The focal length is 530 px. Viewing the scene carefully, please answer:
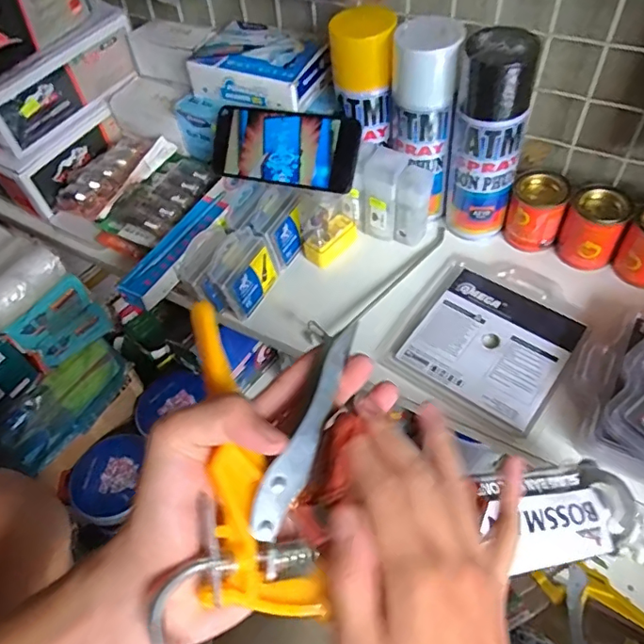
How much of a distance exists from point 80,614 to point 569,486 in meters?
0.318

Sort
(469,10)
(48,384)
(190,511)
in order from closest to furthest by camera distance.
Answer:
(190,511) < (469,10) < (48,384)

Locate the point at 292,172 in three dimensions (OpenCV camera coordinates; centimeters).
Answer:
(-3.1, -15.7, 55.3)

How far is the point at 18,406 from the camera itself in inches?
22.55

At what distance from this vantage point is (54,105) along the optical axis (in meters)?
0.621

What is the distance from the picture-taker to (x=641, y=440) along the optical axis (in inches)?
16.04

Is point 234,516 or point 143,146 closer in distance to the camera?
point 234,516

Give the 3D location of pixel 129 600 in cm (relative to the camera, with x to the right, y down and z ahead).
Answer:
(-8.4, 12.1, 22.9)

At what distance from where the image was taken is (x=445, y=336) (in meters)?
0.514

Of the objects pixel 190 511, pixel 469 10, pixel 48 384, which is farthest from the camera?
pixel 48 384

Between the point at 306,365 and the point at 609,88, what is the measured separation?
41.6cm

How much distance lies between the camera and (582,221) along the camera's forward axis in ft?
1.695

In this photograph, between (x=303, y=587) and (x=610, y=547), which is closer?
(x=303, y=587)

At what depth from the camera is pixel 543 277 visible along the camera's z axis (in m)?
0.541

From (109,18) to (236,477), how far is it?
0.663 metres

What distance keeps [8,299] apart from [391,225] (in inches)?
15.67

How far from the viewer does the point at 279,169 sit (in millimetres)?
555

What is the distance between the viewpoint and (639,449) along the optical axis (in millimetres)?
407

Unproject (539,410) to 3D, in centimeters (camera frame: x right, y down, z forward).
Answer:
(19.0, 7.7, 46.1)

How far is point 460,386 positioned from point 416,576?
265 millimetres

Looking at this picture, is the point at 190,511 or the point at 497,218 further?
the point at 497,218

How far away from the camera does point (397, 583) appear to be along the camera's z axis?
0.782 feet

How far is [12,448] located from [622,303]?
0.660 metres
